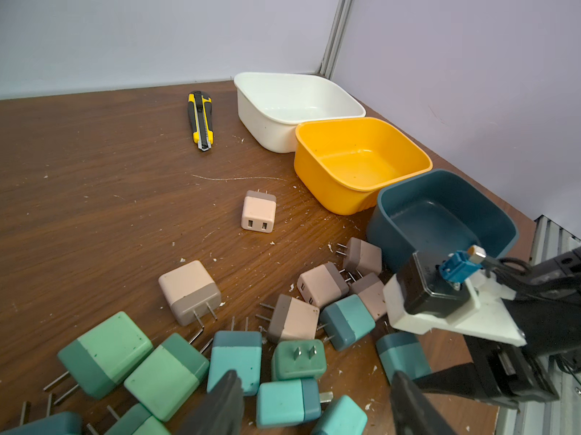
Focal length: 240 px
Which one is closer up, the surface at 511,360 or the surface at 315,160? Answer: the surface at 511,360
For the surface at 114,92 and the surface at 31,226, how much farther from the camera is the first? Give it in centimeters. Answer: approx. 19.5cm
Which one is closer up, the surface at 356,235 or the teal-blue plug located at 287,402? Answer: the teal-blue plug located at 287,402
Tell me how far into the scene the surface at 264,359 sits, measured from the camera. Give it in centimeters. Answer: approx. 22.9cm
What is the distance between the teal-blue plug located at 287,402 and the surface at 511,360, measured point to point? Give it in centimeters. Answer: approx. 16.3cm
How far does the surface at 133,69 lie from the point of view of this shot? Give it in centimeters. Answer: approx. 49.5cm
